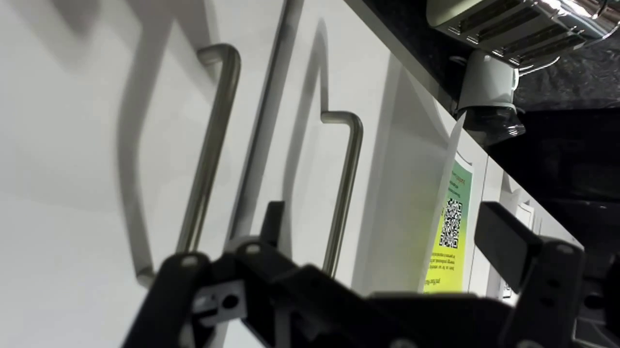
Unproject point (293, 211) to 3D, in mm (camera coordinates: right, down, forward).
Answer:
(-12, 23, 215)

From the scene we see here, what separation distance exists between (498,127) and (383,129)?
0.96 metres

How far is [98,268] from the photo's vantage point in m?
0.14

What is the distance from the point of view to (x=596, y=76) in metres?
1.11

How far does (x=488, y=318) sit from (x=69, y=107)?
15.4 centimetres

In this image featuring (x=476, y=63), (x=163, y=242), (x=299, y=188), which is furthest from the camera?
(x=476, y=63)

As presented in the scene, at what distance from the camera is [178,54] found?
162 mm

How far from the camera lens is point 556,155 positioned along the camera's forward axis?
1522 millimetres

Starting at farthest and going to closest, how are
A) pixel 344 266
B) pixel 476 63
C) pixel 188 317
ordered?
1. pixel 476 63
2. pixel 344 266
3. pixel 188 317

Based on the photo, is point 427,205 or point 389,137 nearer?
point 389,137

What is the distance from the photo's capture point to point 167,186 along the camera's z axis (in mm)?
161

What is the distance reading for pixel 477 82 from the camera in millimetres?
1068

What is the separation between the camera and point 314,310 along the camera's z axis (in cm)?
8.3

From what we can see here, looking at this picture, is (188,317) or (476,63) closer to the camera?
(188,317)

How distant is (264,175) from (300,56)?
7.3 cm

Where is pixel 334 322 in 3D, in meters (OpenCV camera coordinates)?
(0.005, 0.033, 0.078)

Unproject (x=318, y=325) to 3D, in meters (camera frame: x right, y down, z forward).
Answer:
(0.002, 0.034, 0.081)

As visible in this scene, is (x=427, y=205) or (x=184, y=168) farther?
(x=427, y=205)

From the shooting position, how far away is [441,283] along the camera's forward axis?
398 millimetres

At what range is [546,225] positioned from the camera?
2.716 ft

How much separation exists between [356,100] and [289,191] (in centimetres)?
8.7

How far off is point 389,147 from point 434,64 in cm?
91.4

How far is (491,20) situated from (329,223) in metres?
0.63
